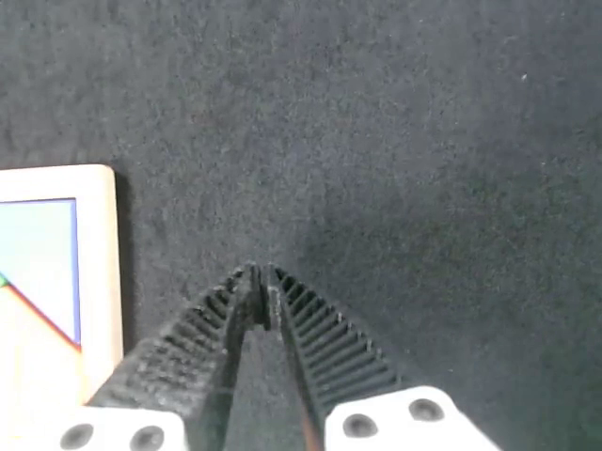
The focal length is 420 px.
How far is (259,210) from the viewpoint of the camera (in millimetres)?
150

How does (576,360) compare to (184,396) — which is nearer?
(184,396)

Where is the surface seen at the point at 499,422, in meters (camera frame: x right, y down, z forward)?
(0.066, 0.069, 0.148)

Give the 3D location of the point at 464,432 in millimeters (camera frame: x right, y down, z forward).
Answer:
(27, 36, 73)

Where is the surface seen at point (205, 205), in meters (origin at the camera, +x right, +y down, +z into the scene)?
(-0.037, -0.007, 0.151)

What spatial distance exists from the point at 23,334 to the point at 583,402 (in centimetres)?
19.3

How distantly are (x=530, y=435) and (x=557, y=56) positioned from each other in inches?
5.28

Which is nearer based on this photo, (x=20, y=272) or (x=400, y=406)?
(x=400, y=406)

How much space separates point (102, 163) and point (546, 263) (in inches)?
6.33

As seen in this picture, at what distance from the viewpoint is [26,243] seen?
0.474 feet

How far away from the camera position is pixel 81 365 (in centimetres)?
14.2

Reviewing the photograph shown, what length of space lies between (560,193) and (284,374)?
116 mm

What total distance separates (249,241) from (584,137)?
0.408 feet

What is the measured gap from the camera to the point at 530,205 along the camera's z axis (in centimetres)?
15.0

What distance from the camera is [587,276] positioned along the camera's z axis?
149 mm

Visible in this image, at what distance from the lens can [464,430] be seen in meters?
0.074

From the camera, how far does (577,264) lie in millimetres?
150

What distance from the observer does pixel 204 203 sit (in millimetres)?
151

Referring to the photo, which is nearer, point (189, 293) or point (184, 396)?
point (184, 396)

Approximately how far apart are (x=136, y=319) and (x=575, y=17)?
191mm

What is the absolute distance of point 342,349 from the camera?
93 millimetres
